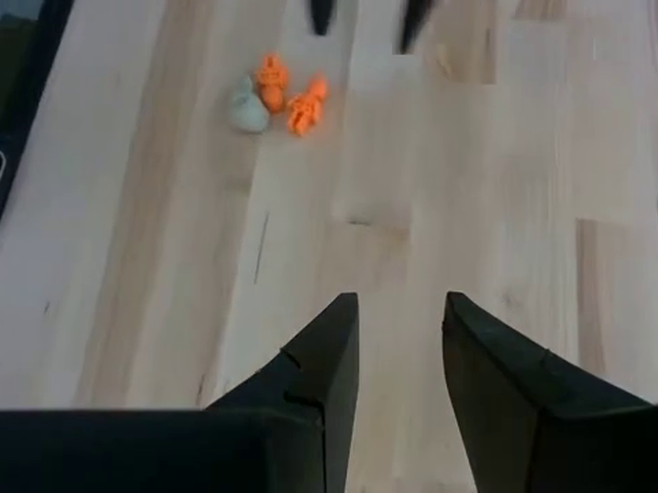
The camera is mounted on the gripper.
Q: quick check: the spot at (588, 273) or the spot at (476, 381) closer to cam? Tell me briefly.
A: The spot at (476, 381) is in front.
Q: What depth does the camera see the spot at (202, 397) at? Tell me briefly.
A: The camera is 227 millimeters from the spot at (202, 397).
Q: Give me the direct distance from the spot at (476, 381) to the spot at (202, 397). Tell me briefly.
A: About 178 millimeters apart.
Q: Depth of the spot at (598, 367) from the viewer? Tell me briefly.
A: Roughly 207 millimeters from the viewpoint.
